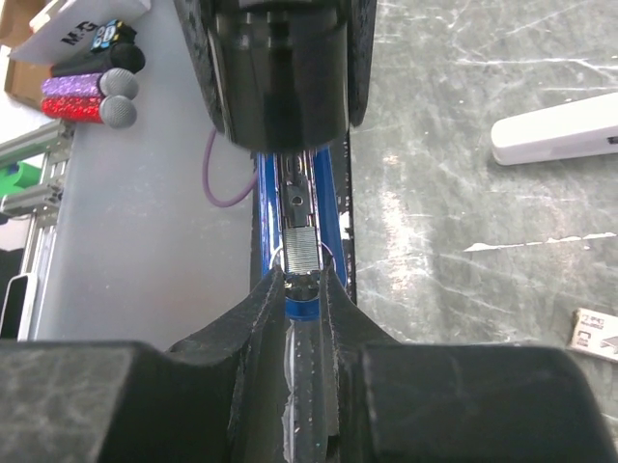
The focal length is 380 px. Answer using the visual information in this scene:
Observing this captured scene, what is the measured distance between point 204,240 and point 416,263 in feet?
0.843

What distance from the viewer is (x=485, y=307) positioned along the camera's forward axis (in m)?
0.317

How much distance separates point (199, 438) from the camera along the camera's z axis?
0.051m

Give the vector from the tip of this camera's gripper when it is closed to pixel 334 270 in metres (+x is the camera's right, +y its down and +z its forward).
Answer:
(0.013, -0.002, 0.003)

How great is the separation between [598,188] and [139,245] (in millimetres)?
516

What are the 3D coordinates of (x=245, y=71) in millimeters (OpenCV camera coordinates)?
(-13, -29, 69)

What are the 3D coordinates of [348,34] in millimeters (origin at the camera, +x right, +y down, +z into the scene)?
(7, -42, 81)

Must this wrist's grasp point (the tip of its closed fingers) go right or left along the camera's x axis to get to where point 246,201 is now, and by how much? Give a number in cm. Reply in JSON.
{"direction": "left", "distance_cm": 7.7}

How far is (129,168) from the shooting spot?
0.564m

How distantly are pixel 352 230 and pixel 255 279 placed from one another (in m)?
0.121

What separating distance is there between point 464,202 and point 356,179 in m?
0.111

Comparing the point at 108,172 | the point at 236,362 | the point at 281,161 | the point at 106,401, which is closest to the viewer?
the point at 106,401

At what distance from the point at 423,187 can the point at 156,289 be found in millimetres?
346

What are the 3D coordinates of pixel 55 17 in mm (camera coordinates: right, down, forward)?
(-420, -341, 606)

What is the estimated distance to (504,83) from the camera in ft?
1.178

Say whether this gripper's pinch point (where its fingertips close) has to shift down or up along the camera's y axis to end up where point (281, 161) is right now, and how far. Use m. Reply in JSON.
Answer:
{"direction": "up", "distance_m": 0.046}

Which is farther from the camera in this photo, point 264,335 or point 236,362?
point 264,335

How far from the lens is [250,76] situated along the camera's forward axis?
6.9 centimetres

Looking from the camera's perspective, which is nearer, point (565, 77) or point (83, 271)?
point (565, 77)

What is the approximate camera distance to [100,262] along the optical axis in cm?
54.0

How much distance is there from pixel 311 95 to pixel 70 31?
2.512 feet

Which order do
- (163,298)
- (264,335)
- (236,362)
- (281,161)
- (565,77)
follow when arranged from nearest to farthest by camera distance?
(236,362), (264,335), (281,161), (565,77), (163,298)

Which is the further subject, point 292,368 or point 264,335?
point 292,368

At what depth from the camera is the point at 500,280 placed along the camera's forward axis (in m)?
0.317

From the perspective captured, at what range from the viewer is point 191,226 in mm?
480

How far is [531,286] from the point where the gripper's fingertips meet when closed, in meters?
0.241

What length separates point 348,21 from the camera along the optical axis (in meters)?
0.080
